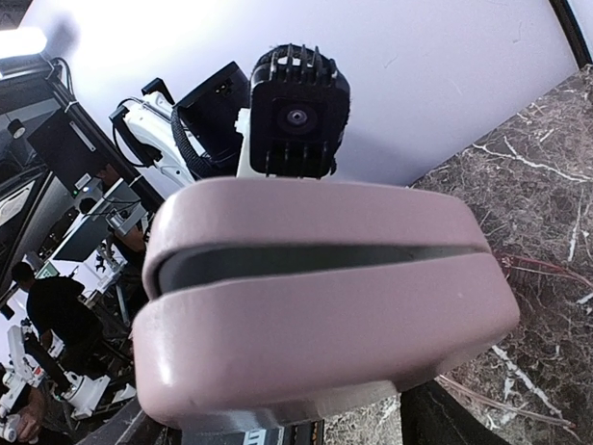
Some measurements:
<question>Can you tell me whether the spot at x=509, y=408 or the spot at x=497, y=367 is closer to the camera? Return JSON.</question>
<answer>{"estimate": "spot at x=509, y=408"}</answer>
<question>the spot at x=98, y=305 further from lens than the spot at x=88, y=343
Return JSON.</question>
<answer>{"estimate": true}</answer>
<question>I need the actual distance from the spot at x=394, y=282 to the spot at x=98, y=305, not the on-screen one. (Unit: inches) Return JSON.</question>
<answer>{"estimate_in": 147.7}</answer>
<question>Tell me how far into the scene the spot at x=532, y=74 sits, measured from the camera. (Unit: inches) Return JSON.</question>
<answer>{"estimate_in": 20.9}</answer>
<question>What depth does the camera see the spot at x=394, y=282 at? (Unit: inches) Return JSON.</question>
<answer>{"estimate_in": 1.9}</answer>
<question>In this picture, how far from the camera is the spot at x=75, y=187? (Unit: inches) Return JSON.</question>
<answer>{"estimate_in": 30.9}</answer>
<question>Give an estimate of the distance between the spot at x=532, y=74 and the spot at x=75, y=187. (Unit: inches) Return JSON.</question>
<answer>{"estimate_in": 46.2}</answer>
